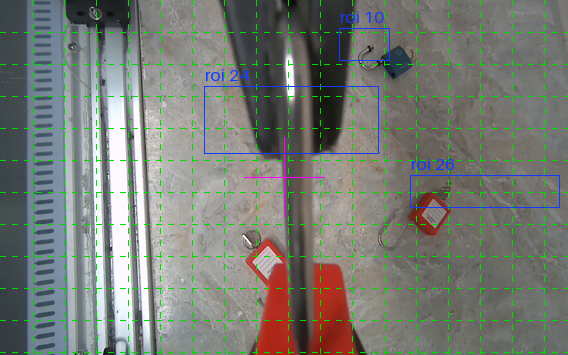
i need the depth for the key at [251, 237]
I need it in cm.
36.5 centimetres from the camera.

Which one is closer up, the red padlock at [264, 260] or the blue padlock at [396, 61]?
The red padlock is closest.

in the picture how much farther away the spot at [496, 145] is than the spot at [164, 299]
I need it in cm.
Approximately 8.2 centimetres.

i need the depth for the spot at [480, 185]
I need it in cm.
The spot at [480, 185] sits about 41.3 centimetres away.

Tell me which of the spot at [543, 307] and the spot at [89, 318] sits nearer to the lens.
The spot at [89, 318] sits closer.

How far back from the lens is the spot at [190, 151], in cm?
37.3 centimetres.

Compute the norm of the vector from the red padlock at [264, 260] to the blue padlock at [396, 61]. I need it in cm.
My estimate is 33.8 centimetres.

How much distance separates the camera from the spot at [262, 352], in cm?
That's 6.1 centimetres.

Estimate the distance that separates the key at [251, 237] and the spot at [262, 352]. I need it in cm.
I'd say 30.9 centimetres.

